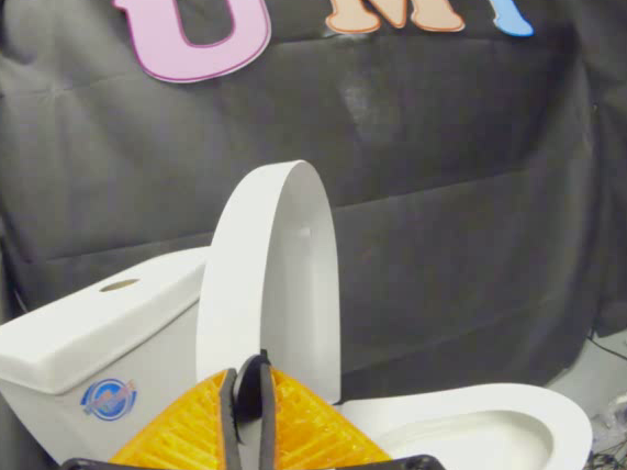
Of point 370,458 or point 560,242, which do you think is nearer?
point 370,458

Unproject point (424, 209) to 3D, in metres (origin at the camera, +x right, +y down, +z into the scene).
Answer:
(0.233, -0.061, 0.725)

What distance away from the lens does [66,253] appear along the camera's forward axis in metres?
0.587

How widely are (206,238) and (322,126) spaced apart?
329 millimetres

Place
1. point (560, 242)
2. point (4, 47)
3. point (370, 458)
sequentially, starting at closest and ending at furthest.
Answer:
point (370, 458)
point (4, 47)
point (560, 242)

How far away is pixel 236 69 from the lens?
0.596 meters

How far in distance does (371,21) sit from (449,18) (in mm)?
202

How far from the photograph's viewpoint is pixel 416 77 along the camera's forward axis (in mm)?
650

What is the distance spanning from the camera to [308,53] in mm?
605

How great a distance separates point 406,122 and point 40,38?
809mm

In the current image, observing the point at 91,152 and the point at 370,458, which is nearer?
the point at 370,458

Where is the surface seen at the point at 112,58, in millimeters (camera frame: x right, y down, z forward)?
(-378, -404, 545)

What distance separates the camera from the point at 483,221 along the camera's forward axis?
0.756m

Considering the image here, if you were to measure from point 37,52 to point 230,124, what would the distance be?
0.482m

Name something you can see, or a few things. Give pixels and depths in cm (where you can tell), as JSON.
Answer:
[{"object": "tank", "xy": [94, 331]}, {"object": "round blue sticker", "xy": [109, 399]}, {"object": "lid", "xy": [270, 270]}, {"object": "open seat", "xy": [512, 407], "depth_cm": 40.2}]

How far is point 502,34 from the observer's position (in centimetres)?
65.5

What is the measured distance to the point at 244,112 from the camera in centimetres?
62.3

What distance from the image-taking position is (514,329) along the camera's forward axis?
813mm
